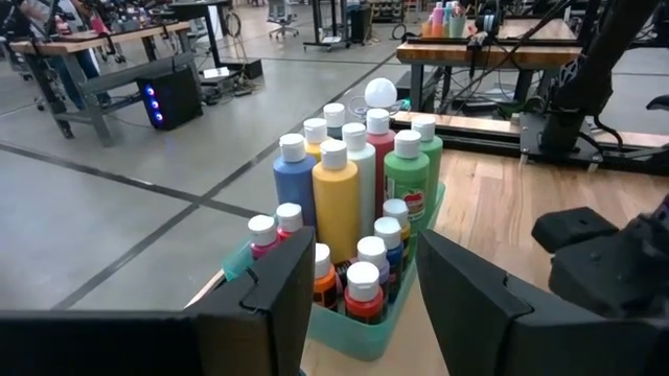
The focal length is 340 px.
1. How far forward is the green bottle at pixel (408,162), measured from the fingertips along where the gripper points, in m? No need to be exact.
0.25 meters
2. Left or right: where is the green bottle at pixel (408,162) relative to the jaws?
Right
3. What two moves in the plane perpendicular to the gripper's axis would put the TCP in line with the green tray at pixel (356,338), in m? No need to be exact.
Right: 0.01 meters / down: 0.17 meters
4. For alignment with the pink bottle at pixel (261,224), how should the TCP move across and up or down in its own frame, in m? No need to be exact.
Left: 0.09 meters / down: 0.10 meters
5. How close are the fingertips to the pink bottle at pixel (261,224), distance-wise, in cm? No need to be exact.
25 centimeters
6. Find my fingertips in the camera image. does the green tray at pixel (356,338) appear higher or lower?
Lower
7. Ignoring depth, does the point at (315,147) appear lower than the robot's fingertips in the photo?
No
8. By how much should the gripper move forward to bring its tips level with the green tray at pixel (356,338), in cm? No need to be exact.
14 centimeters
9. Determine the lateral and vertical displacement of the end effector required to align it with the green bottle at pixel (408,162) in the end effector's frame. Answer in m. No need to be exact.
Right: 0.07 meters / down: 0.04 meters
